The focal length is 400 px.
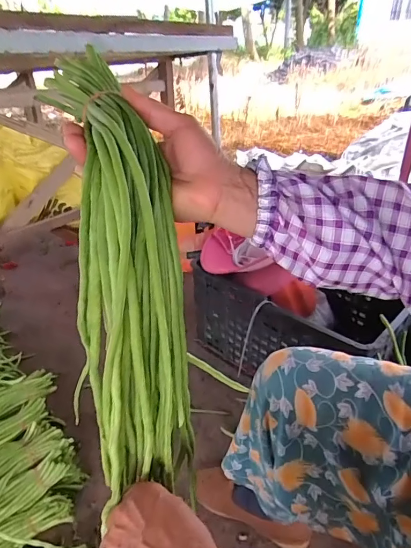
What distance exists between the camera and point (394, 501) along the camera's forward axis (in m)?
0.41

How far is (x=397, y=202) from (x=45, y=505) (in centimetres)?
75.0

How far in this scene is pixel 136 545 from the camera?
0.963 feet

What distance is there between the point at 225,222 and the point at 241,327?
2.335 feet

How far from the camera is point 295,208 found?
12.68 inches

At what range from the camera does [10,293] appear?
1.39 m

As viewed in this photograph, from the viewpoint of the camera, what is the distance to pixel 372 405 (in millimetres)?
417

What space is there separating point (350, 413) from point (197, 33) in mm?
1479

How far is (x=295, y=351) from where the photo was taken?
48.0 centimetres

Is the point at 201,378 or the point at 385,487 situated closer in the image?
the point at 385,487

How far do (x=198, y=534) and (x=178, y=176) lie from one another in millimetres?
272

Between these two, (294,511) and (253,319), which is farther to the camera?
(253,319)

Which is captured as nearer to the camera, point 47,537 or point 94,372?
point 94,372

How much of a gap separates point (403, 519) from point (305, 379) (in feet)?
0.62

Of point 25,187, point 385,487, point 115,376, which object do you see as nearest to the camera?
point 115,376

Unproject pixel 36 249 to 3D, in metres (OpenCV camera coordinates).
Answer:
(-0.672, -0.097, 1.599)

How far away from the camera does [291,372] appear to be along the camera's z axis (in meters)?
0.46

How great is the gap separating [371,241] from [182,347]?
0.571 ft

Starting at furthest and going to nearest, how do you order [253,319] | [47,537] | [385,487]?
[253,319]
[47,537]
[385,487]

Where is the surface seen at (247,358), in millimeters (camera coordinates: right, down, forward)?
(105, 215, 1015)

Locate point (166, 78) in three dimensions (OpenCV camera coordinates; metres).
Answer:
(-0.175, -0.882, 1.805)

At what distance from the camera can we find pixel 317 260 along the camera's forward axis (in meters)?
0.32

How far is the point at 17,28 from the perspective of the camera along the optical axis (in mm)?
989
